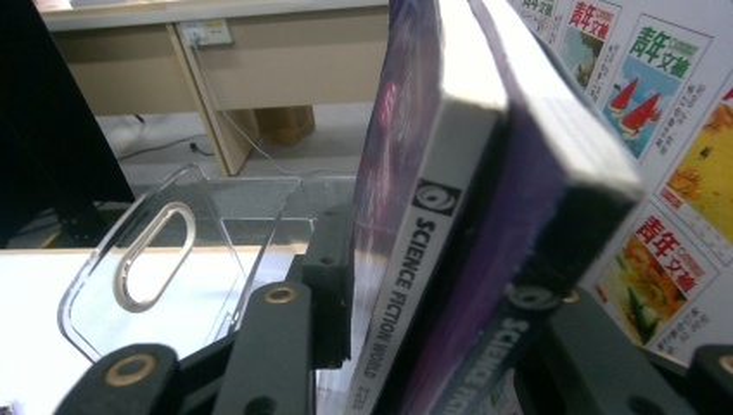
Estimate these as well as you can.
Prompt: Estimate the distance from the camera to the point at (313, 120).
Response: 196.6 centimeters

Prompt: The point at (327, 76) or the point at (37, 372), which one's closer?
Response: the point at (37, 372)

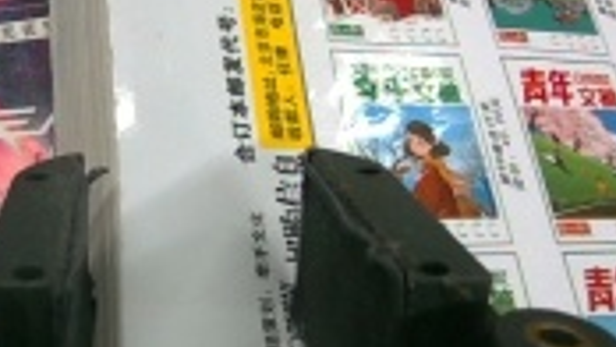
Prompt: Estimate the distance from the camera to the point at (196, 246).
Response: 9.1 centimeters

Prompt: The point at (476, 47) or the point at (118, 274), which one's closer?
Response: the point at (118, 274)

